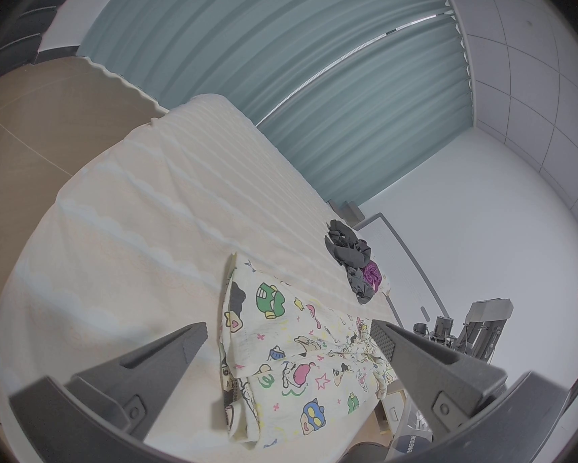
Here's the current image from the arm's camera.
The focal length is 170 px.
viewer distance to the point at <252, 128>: 974 mm
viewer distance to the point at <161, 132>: 254 mm
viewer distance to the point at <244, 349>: 140 mm
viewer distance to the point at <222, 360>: 131 mm
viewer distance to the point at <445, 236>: 1413 mm
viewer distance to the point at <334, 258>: 692 mm
